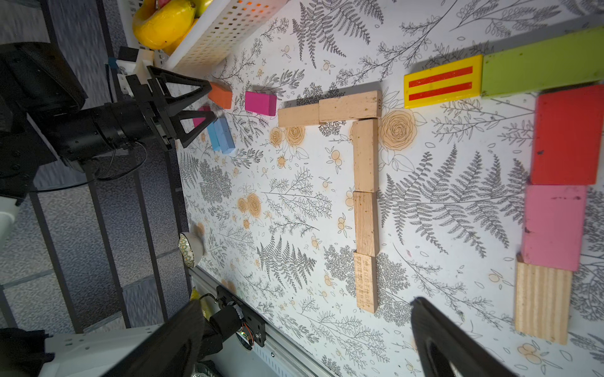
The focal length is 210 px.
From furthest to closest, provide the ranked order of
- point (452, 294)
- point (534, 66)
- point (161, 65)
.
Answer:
point (161, 65)
point (452, 294)
point (534, 66)

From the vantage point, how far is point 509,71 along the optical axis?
156mm

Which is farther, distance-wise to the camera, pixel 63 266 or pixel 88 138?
pixel 63 266

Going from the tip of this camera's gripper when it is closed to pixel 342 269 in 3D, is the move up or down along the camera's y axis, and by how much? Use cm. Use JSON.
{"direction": "down", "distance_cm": 5.7}

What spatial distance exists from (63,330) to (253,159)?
64.7cm

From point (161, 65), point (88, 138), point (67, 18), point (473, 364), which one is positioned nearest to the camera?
point (473, 364)

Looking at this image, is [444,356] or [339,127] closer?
[444,356]

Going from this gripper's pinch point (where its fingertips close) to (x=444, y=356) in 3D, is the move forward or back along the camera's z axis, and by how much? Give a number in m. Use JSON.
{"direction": "back", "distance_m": 0.019}

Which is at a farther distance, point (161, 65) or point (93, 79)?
point (93, 79)

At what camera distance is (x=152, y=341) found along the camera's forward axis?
0.070 m

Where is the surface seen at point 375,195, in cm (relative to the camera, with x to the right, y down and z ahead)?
(8.3, 0.6, 25.1)

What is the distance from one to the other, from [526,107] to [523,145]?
0.027 m

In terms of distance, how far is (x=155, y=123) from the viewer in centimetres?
31.3

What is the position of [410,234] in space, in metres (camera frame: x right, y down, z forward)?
(0.119, 0.047, 0.239)

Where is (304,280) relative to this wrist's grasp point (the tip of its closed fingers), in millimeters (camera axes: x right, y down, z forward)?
(0, 96, 271)

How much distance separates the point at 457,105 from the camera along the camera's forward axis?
0.627 feet

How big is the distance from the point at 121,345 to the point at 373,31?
546 millimetres

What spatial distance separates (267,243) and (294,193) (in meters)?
0.131

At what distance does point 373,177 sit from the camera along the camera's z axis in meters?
0.239

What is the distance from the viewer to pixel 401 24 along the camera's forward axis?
20.6cm

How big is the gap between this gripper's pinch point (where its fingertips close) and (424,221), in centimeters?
18.4

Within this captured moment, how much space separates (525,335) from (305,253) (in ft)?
0.844

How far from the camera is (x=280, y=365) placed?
46.8cm

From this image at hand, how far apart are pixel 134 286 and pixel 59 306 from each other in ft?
0.480

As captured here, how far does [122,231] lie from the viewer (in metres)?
0.593

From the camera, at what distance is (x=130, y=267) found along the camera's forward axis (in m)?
0.618

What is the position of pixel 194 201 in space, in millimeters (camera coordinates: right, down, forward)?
(-317, 32, 604)
